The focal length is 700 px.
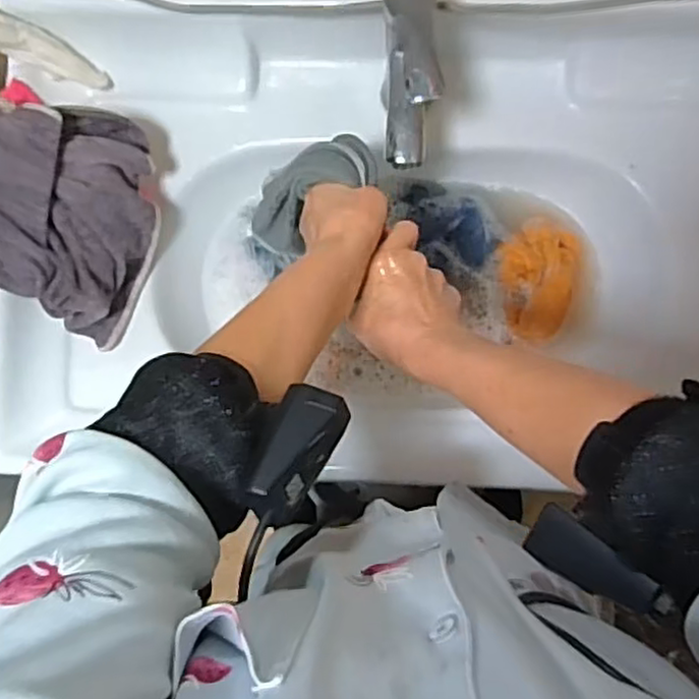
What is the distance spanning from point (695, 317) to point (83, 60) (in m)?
0.682

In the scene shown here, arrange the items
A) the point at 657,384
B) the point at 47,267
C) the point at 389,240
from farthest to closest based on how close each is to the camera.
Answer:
the point at 657,384 → the point at 47,267 → the point at 389,240

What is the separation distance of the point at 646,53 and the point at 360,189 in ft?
1.268

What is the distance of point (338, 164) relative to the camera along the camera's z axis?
534 millimetres

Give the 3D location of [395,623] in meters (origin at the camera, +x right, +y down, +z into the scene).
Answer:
(0.020, 0.118, 0.297)

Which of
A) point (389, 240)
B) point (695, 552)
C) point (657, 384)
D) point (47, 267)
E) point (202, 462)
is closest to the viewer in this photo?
point (695, 552)

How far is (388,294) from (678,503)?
0.257 metres

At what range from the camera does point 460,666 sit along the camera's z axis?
0.263 meters

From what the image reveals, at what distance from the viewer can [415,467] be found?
67.1 centimetres

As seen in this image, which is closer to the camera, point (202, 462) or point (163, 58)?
point (202, 462)

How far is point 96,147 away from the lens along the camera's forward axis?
2.177ft

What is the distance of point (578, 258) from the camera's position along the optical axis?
775mm

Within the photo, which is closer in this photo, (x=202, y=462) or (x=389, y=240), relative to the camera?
(x=202, y=462)

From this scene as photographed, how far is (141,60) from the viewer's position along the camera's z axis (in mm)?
763

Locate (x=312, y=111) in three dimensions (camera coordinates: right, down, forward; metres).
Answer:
(-0.039, -0.253, 0.766)

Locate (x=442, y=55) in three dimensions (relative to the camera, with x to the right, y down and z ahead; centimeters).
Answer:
(9.4, -29.6, 72.8)

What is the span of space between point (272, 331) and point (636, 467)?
0.665 ft

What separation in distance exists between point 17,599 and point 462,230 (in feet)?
2.092

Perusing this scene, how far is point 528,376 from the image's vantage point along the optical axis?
1.296 feet

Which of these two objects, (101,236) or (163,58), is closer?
(101,236)

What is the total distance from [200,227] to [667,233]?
49.6cm

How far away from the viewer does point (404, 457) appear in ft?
2.269

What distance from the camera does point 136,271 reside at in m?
0.727
